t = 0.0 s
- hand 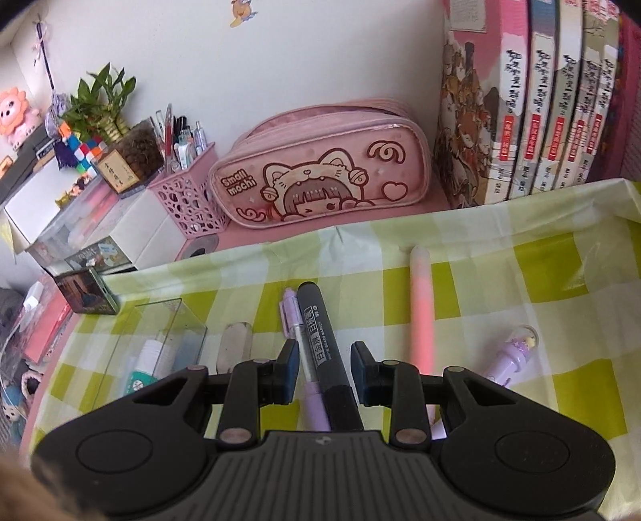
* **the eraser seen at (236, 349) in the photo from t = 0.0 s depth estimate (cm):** 21.7
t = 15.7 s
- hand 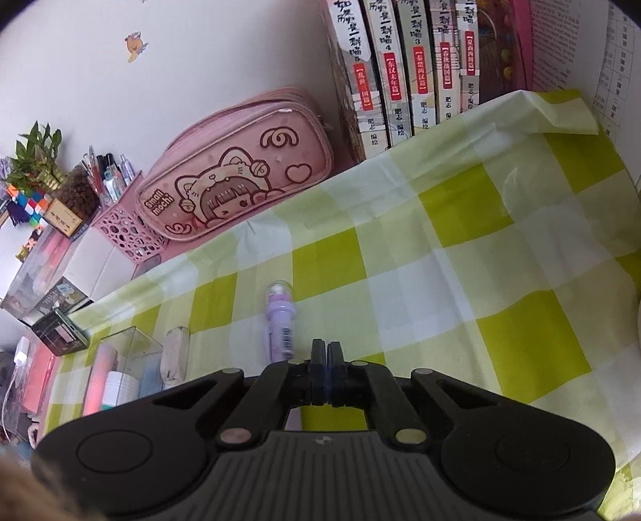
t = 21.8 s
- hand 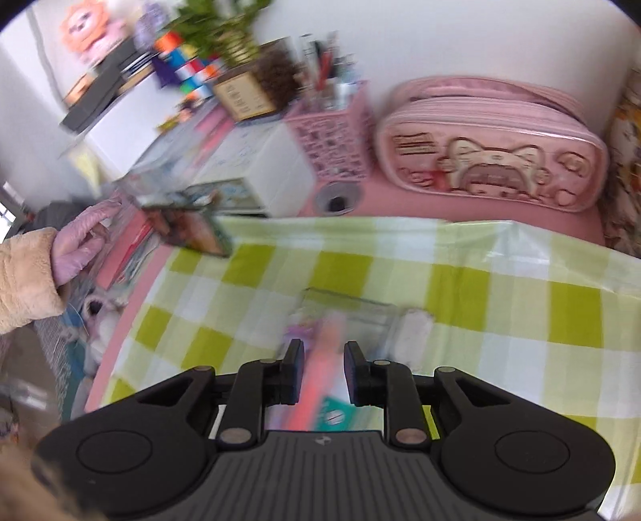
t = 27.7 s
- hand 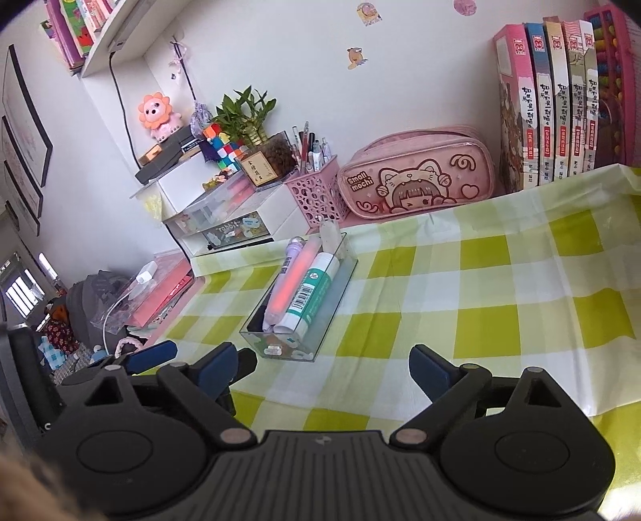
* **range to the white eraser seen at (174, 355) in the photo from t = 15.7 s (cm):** 21.5
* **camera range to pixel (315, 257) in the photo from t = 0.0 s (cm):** 26.7
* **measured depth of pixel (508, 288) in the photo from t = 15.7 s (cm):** 14.5
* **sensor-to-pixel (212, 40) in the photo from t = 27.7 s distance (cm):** 37.6
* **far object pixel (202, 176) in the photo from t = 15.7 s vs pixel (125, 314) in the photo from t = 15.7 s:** pixel (125, 314) in the photo from t = 15.7 s
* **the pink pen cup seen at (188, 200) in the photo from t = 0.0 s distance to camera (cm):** 32.7
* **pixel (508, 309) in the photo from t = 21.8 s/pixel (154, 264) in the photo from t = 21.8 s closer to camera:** pixel (508, 309) in the photo from t = 21.8 s
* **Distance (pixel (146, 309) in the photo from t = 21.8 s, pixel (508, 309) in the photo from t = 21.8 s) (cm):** 41.2
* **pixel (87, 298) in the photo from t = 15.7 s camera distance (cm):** 28.3
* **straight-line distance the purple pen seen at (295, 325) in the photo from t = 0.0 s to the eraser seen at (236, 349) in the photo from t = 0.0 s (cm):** 4.9
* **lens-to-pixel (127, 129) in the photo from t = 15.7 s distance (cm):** 28.2
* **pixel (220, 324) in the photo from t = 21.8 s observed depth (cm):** 29.3
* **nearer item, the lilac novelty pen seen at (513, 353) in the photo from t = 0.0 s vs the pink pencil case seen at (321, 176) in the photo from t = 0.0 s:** lilac novelty pen
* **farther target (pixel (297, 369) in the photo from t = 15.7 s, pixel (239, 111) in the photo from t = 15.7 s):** pixel (239, 111) in the photo from t = 15.7 s
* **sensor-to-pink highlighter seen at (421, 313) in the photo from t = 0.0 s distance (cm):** 18.9
